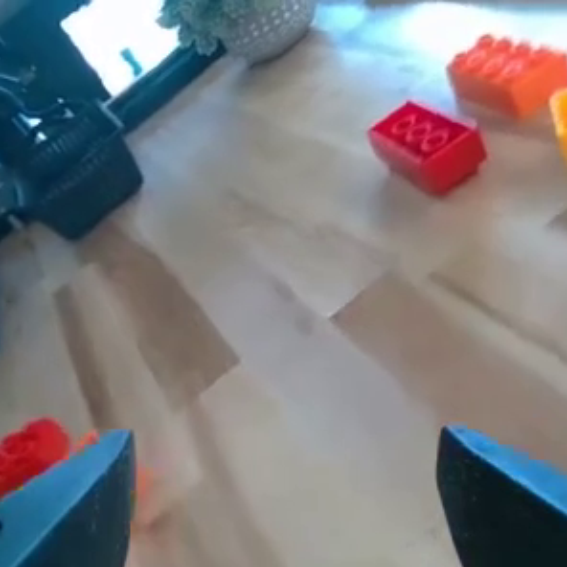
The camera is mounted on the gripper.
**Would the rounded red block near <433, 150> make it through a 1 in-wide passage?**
Nope

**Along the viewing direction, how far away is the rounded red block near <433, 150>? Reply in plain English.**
The distance from the camera to the rounded red block near <433, 150> is 307 mm.

